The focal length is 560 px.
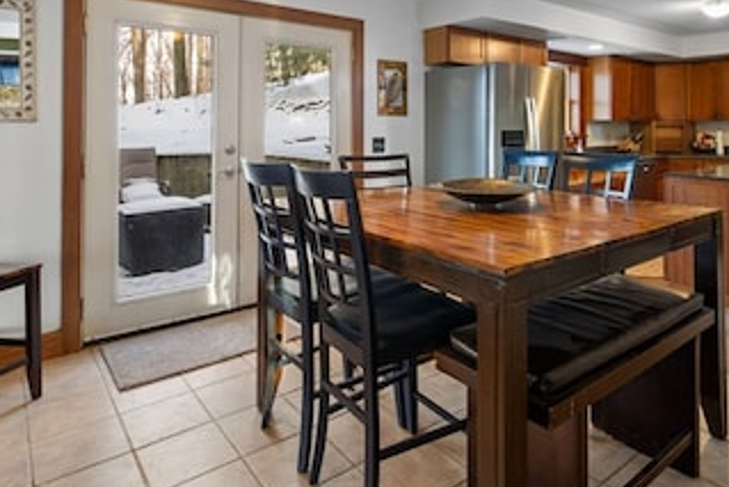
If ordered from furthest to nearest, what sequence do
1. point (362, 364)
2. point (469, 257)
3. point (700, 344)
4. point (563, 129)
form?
1. point (563, 129)
2. point (700, 344)
3. point (362, 364)
4. point (469, 257)

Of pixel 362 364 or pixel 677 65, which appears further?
pixel 677 65

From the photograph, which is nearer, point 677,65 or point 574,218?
point 574,218

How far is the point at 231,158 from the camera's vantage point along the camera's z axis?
11.5 feet

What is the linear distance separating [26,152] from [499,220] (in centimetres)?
239

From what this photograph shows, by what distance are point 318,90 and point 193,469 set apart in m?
2.55

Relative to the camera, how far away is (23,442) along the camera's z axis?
227 cm

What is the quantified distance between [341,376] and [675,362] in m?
1.44

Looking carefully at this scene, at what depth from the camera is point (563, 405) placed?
1.29 metres

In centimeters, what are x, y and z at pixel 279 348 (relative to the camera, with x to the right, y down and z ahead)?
(-31, 38, 223)

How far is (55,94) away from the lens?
290 centimetres

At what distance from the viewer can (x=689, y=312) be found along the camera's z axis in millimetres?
1692

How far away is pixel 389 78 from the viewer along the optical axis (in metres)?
4.14

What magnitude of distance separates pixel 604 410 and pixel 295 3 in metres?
2.97

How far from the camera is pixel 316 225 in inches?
64.8

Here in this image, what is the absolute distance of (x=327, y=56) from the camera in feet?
12.5

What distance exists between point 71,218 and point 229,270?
3.09ft

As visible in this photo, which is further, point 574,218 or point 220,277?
point 220,277

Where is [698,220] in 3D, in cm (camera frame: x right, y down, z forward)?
(108, -8, 173)

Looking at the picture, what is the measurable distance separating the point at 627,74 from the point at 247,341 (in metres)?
5.04

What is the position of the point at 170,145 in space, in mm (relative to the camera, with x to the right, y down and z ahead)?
(-1102, -590, 3294)

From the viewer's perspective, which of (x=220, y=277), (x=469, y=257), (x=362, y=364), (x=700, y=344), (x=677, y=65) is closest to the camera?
(x=469, y=257)

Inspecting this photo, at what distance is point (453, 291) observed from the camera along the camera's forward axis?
4.31 feet
